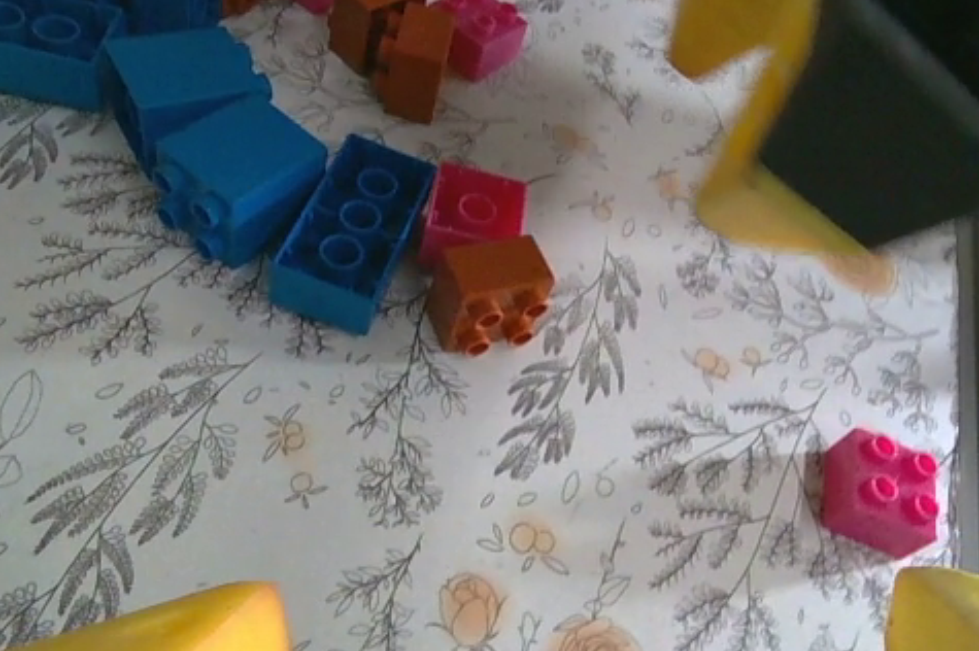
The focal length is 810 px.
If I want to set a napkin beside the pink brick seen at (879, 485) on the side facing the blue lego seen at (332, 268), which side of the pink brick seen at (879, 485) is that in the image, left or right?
Left
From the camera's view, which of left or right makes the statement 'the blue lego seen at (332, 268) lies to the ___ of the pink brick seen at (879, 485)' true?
Left
